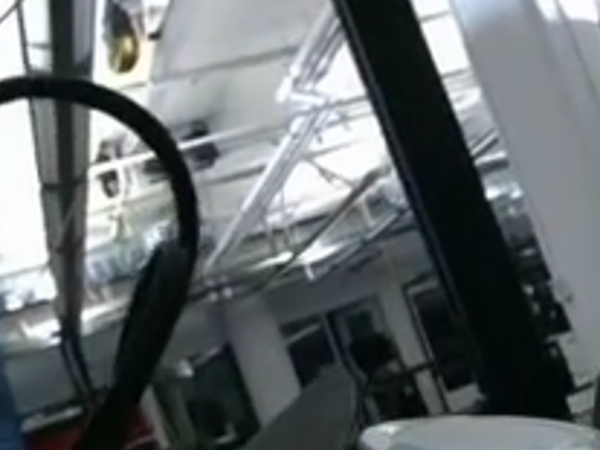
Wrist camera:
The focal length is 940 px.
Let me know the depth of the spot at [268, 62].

4.37 m.

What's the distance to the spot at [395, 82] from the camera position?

0.52 m.

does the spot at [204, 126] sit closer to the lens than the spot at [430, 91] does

No.

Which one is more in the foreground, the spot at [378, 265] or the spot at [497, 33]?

The spot at [497, 33].

